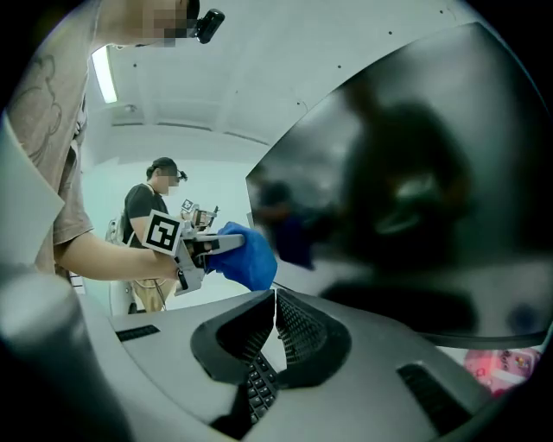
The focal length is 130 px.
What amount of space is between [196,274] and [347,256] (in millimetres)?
275

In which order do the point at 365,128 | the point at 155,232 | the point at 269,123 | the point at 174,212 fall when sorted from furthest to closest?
1. the point at 269,123
2. the point at 174,212
3. the point at 155,232
4. the point at 365,128

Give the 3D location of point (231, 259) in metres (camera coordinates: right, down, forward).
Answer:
(-0.100, 0.078, 0.273)

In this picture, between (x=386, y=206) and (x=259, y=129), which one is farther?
(x=259, y=129)

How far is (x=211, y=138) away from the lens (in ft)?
7.533

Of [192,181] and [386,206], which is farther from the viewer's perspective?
[192,181]

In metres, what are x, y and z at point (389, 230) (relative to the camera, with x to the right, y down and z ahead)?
(0.128, 0.008, 0.122)

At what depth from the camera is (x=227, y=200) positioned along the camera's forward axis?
224.0 cm

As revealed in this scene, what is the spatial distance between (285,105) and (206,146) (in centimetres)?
179.1

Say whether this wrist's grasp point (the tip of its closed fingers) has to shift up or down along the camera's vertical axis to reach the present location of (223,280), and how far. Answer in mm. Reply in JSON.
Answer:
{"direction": "down", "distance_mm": 310}

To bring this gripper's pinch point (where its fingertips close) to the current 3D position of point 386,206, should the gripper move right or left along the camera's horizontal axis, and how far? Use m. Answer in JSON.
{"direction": "right", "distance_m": 0.130}

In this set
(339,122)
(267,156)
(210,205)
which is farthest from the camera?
(210,205)

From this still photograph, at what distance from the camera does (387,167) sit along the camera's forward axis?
0.364 feet

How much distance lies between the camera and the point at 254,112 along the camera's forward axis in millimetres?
2215

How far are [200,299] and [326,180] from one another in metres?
0.711

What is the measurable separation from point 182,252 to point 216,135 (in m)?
3.142

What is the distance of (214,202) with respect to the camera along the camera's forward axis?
2.100 metres

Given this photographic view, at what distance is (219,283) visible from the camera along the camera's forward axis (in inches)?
27.96

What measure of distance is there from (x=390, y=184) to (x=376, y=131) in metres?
0.063

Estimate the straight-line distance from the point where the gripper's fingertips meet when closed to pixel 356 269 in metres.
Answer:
0.133

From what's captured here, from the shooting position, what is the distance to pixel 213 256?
0.267m

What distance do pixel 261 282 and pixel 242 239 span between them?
107 mm

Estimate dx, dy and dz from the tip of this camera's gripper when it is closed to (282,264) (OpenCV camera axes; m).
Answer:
(0.020, 0.051, 0.217)

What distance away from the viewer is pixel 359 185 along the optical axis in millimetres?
143

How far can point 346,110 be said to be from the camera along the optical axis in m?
0.128

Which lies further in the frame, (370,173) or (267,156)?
(267,156)

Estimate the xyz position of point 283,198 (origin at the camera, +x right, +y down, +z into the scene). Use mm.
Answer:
(15, -53, 273)
